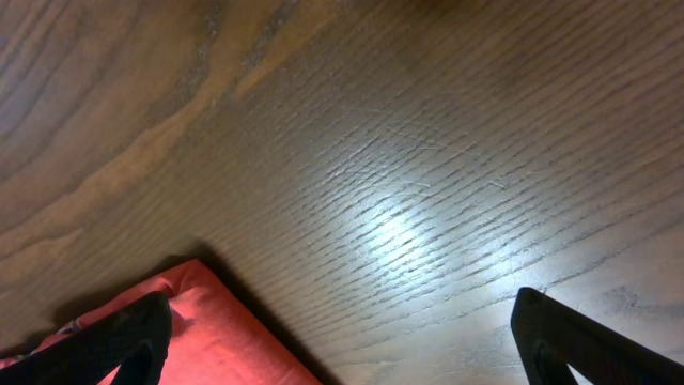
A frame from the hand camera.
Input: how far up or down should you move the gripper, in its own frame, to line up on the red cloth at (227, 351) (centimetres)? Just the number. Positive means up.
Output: -8.9
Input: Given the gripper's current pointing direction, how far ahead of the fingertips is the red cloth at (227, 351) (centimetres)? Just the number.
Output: 6.5
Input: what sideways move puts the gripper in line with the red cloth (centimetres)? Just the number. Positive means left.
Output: 6.2
